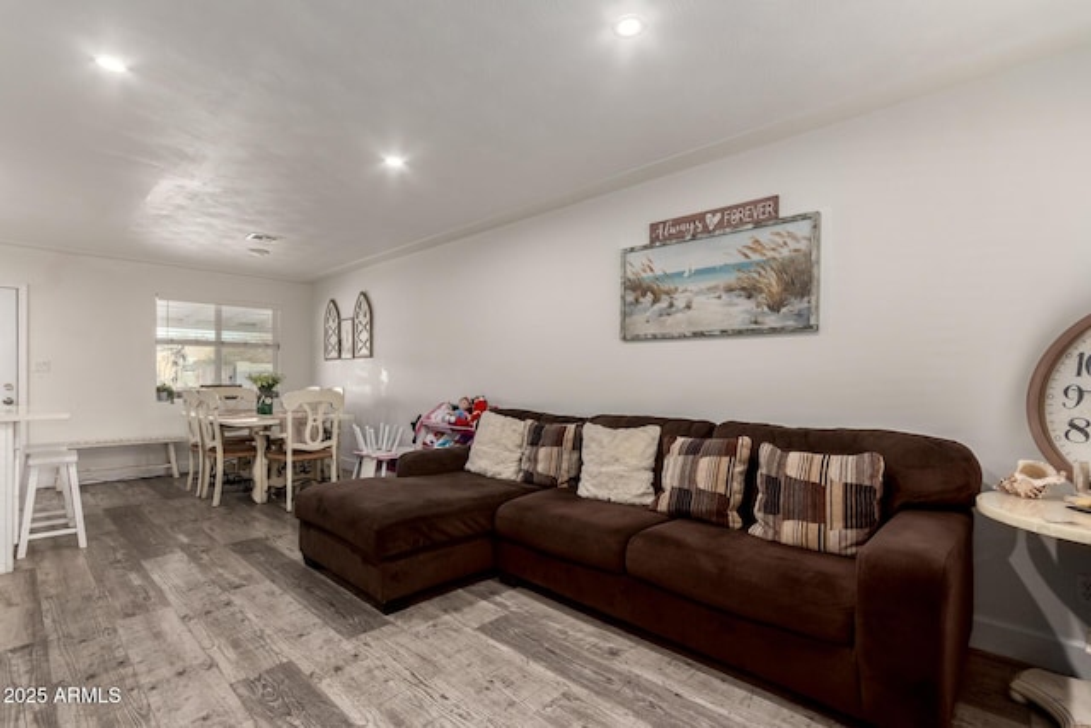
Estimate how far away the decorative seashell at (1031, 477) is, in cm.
185.0
